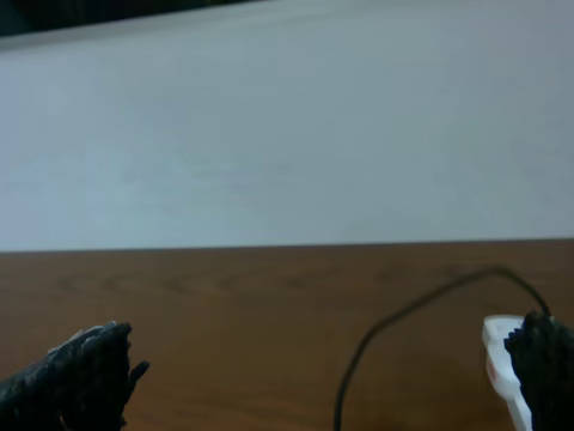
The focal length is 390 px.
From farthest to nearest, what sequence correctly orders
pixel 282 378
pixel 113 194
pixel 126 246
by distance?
1. pixel 126 246
2. pixel 113 194
3. pixel 282 378

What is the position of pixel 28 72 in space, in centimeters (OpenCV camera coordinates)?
(-40.1, -22.2, 62.3)

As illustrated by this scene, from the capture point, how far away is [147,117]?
0.621 metres

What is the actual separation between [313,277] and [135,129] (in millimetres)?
367

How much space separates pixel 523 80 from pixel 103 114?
624 mm

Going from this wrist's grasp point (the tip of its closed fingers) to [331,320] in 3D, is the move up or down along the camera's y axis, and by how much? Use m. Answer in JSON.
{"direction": "down", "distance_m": 0.102}

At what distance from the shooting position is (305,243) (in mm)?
679

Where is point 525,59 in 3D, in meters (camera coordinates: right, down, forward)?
(0.315, -0.206, 0.487)

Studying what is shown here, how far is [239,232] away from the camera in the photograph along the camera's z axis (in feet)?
2.272

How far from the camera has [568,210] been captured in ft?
1.851

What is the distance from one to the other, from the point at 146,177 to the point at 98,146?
0.296ft

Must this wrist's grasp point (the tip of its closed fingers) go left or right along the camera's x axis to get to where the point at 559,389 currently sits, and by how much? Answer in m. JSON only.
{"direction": "right", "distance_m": 0.051}

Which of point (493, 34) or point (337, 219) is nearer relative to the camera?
point (493, 34)

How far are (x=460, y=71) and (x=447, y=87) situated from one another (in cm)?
2.7

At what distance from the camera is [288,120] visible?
584 millimetres

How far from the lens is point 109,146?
656 mm

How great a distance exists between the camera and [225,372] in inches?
17.86

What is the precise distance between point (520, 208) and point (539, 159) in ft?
0.265

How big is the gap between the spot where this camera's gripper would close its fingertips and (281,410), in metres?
0.344

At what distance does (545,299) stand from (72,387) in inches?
21.36

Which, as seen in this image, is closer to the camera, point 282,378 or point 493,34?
point 282,378

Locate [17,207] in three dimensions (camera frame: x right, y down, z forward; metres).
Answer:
(-0.502, -0.015, 0.752)

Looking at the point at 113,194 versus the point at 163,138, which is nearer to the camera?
the point at 163,138

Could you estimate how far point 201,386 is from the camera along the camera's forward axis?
1.450ft

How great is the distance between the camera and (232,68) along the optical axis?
0.564 meters

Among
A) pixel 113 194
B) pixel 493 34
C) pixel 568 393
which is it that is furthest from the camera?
pixel 113 194

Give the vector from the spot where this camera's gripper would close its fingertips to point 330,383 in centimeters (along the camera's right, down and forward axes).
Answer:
(4.1, 14.6, 31.9)
